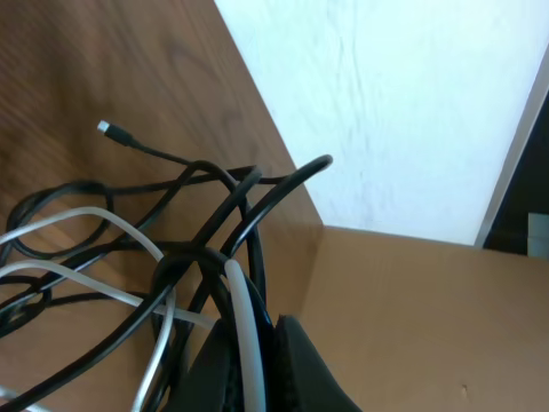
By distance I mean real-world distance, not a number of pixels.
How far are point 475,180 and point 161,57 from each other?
0.546m

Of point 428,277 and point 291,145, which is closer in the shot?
point 291,145

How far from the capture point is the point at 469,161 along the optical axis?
61.3 centimetres

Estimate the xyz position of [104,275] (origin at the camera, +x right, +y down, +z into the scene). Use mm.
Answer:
(-161, 66, 344)

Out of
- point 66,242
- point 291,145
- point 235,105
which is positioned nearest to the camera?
point 66,242

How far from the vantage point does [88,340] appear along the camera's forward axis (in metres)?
0.337

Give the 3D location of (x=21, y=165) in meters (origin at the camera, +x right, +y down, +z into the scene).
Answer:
(-0.183, -0.029, 0.258)

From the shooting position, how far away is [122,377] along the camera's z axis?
1.269 feet

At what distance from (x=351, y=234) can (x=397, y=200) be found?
0.211m

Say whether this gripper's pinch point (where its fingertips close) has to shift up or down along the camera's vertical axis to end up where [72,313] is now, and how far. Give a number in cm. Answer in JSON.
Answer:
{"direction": "down", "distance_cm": 6.0}

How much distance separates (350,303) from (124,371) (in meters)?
0.608

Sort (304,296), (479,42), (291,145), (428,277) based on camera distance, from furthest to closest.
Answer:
1. (304,296)
2. (428,277)
3. (291,145)
4. (479,42)

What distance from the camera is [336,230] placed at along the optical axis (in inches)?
38.52

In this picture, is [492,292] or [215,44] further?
[492,292]

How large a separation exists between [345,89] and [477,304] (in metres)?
0.555

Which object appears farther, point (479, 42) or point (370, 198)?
point (370, 198)

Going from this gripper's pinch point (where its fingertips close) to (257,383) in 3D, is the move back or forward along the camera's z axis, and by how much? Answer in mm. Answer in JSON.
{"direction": "back", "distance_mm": 27}

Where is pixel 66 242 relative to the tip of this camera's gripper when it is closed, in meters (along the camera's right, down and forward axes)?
(-0.168, -0.004, 0.206)

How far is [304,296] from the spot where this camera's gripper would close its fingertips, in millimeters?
865

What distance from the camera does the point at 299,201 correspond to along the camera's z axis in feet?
2.655

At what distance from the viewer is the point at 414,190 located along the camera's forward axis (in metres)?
0.729

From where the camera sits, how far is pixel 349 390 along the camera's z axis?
0.806 meters

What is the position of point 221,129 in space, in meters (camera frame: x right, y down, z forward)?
(-0.071, -0.100, 0.488)

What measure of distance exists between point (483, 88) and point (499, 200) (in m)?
0.286

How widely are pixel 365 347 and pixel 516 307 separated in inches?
12.34

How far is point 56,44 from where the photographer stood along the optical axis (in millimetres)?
267

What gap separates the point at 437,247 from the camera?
0.872 meters
